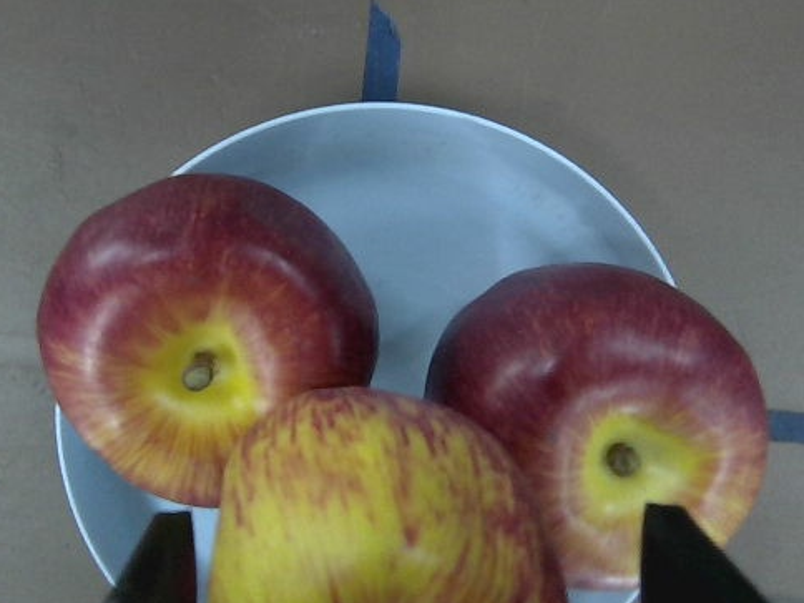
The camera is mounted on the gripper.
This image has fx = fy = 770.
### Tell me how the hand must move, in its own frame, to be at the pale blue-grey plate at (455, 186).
Right 1.6 cm / up 6.9 cm / forward 6.5 cm

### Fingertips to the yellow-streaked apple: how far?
4.9 cm

